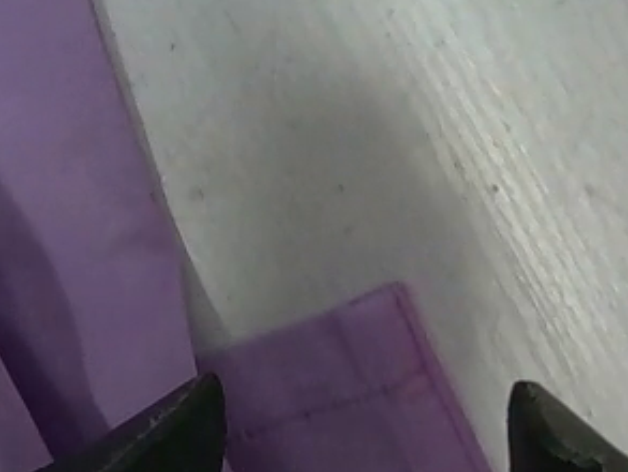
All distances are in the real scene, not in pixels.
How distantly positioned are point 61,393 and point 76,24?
7.1 cm

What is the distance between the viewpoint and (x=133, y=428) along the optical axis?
11.8cm

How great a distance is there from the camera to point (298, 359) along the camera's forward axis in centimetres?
16.9

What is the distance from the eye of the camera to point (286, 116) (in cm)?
16.4

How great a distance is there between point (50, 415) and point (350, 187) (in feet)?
0.25

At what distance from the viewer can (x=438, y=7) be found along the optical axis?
0.16m

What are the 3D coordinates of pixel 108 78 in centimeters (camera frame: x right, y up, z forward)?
(-3.7, 2.9, 16.1)

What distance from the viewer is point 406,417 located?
169 millimetres

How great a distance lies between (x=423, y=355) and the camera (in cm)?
16.7

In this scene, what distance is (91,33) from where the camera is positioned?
0.16 m

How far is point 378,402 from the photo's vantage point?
0.17m

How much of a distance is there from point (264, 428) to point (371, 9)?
3.34 inches

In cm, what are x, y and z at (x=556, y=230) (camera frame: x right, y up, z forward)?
(4.8, 0.1, 16.5)

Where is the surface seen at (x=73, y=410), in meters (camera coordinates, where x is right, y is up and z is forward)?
(-0.048, -0.035, 0.171)

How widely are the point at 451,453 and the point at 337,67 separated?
0.08 meters

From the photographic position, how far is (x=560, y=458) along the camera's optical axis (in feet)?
0.34
